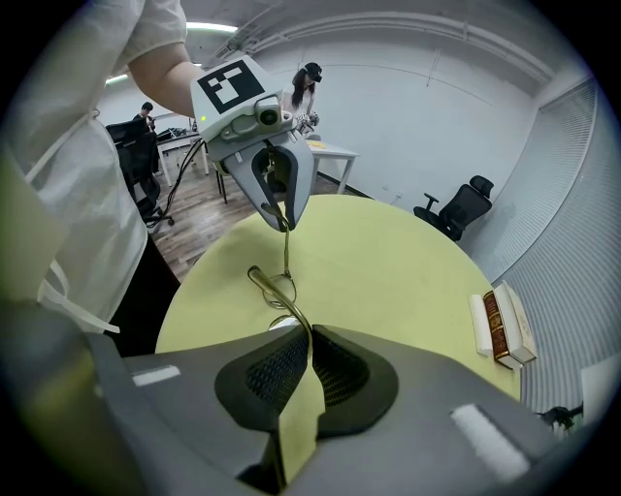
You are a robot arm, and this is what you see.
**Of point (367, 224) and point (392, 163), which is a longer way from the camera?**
point (392, 163)

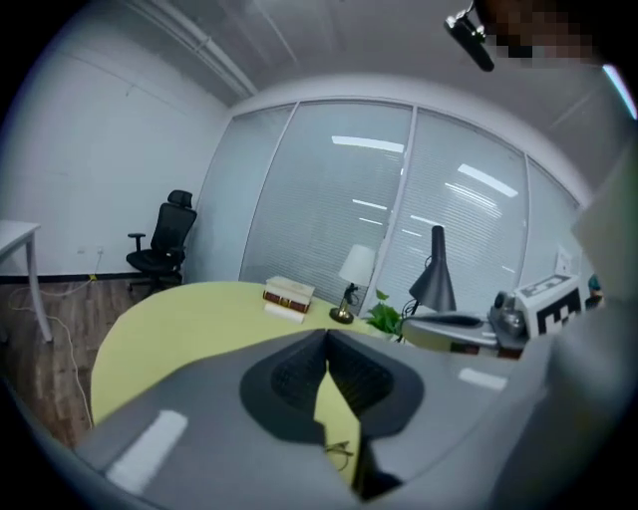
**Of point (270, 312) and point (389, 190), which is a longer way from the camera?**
point (389, 190)

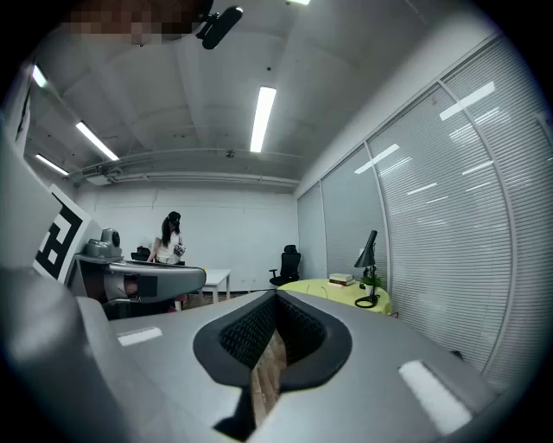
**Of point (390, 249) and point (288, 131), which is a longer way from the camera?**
point (288, 131)

